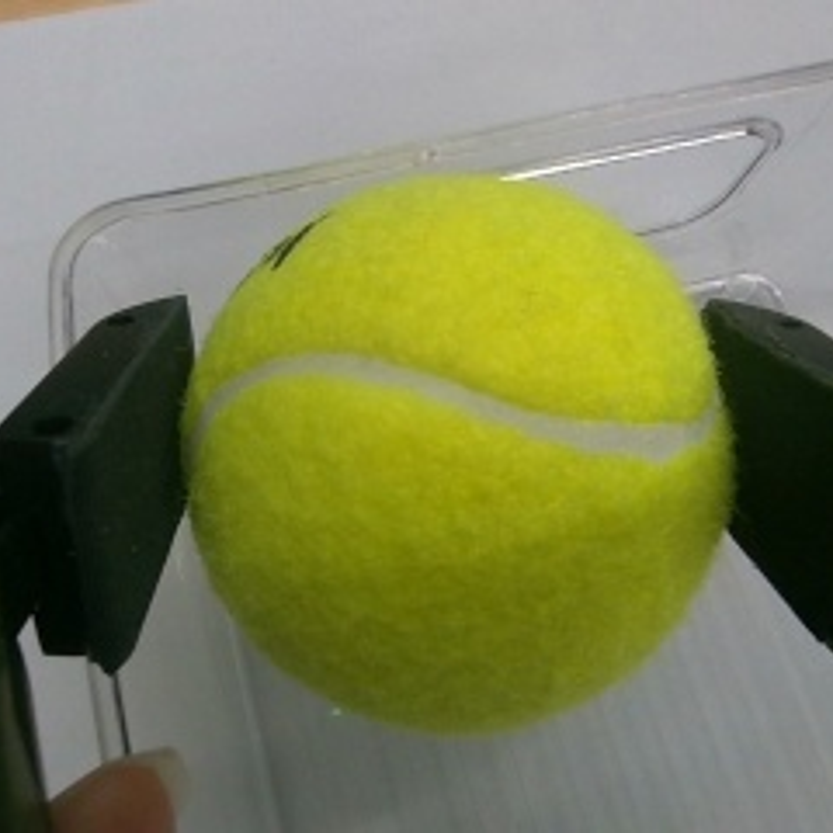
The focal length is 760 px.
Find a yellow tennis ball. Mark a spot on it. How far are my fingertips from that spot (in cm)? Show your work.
Where the fingertips would meet: pixel (428, 384), depth: about 10.8 cm
Yellow tennis ball: pixel (459, 452), depth: about 7.6 cm
Ahead = object depth - fingertip depth = 7.6 - 10.8 = -3.2 cm
Right of the fingertips: about 0.2 cm
Down from the fingertips: about 0.8 cm
Total distance = sqrt(ahead^2 + right^2 + down^2) = sqrt((-3.2)^2 + 0.2^2 + 0.8^2) = 3.3 cm
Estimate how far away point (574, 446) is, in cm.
7.7
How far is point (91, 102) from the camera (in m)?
0.204
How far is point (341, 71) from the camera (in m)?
0.210
